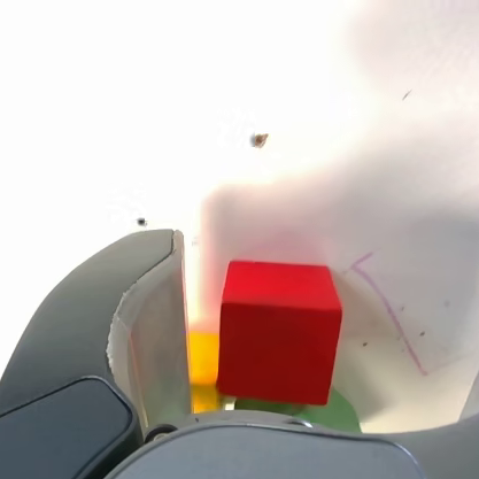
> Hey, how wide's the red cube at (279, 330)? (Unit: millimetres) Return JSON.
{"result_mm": 40}
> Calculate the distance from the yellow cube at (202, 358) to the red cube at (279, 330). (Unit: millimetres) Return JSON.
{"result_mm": 51}
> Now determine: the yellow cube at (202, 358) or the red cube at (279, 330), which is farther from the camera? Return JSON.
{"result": "yellow cube"}
